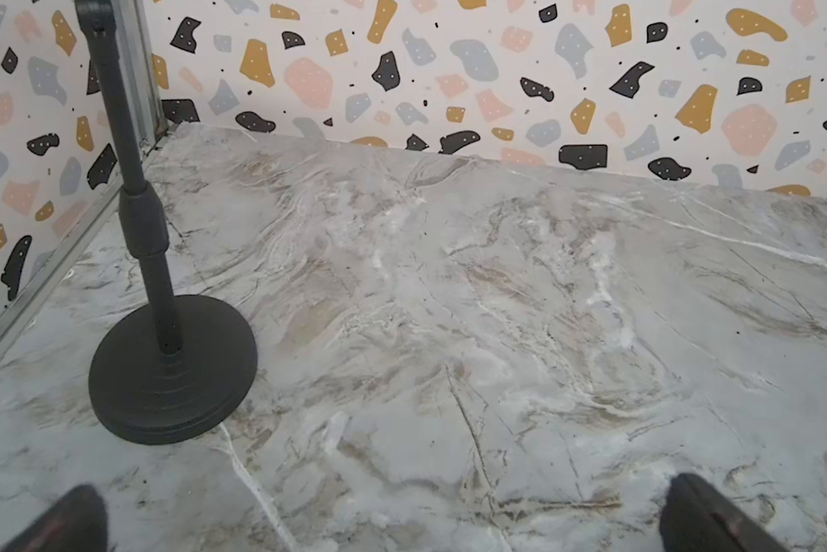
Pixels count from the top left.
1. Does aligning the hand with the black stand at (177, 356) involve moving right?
no
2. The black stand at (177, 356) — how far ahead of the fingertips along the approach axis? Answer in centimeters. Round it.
roughly 25 centimetres
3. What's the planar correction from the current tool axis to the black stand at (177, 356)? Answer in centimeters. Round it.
left 14 centimetres, down 18 centimetres
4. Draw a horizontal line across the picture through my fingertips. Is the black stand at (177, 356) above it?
yes
